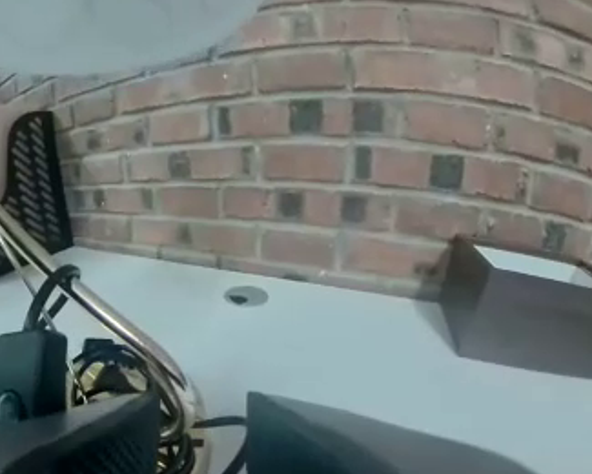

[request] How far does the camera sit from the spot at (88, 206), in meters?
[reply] 0.449 metres
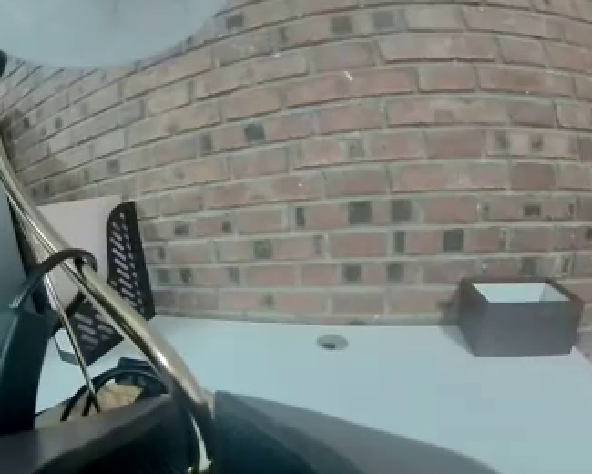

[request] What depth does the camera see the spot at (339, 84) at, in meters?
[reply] 0.500 metres
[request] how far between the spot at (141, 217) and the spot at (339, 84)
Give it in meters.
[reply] 0.518 metres
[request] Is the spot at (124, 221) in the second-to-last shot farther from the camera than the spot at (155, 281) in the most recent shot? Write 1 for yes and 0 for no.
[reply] 0
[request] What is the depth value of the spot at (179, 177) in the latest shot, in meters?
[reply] 0.561 metres
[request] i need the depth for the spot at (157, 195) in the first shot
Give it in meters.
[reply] 0.418 metres
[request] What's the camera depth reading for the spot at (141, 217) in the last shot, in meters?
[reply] 0.588 metres
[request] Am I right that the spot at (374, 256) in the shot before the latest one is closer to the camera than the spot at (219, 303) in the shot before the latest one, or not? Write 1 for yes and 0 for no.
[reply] 0
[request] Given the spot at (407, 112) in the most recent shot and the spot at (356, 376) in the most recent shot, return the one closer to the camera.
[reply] The spot at (356, 376) in the most recent shot
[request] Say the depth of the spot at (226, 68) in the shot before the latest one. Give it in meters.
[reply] 0.348 metres
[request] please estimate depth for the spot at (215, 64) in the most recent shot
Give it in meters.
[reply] 0.506 metres
